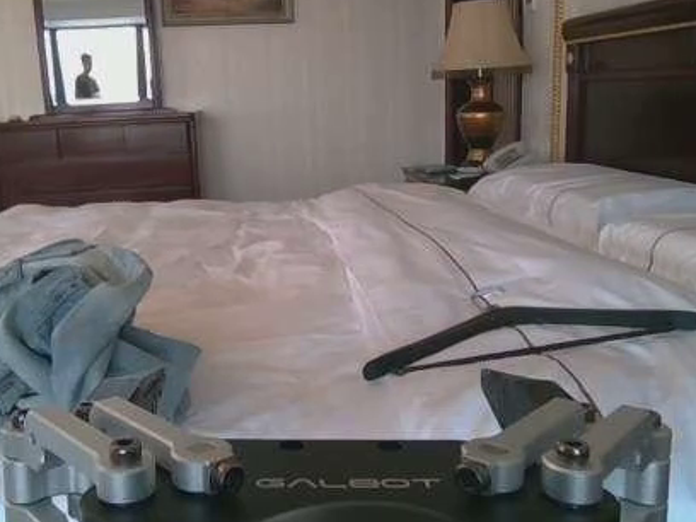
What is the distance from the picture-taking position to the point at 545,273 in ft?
3.637

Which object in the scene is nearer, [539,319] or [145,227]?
[539,319]

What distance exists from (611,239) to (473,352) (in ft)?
2.507

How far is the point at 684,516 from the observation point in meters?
0.677

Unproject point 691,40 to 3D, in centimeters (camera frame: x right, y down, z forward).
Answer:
(97.0, -62.8, 193.3)

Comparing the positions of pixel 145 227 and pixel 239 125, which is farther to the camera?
pixel 239 125

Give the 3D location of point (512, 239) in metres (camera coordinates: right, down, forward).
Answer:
(0.307, -0.041, 1.282)

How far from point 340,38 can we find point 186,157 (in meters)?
1.290

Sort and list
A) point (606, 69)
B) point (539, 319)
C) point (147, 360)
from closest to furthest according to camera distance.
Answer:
point (147, 360)
point (539, 319)
point (606, 69)

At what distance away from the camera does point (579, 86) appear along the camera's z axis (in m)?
2.551

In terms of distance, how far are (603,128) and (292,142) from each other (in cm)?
227.8

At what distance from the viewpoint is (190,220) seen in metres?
1.979

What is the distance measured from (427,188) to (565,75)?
3.197 ft

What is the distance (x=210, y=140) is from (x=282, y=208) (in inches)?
87.65

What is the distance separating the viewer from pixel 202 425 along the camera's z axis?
78.3 centimetres

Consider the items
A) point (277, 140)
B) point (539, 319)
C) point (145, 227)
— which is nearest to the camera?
point (539, 319)

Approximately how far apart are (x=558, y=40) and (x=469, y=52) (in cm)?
36.0

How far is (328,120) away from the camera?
4.314 metres

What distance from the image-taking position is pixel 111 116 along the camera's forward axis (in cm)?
362.1

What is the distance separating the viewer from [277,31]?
412.5 cm

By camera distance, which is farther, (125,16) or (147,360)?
(125,16)

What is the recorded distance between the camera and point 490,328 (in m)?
0.978

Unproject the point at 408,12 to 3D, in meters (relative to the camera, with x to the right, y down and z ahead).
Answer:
(0.384, -1.587, 4.229)
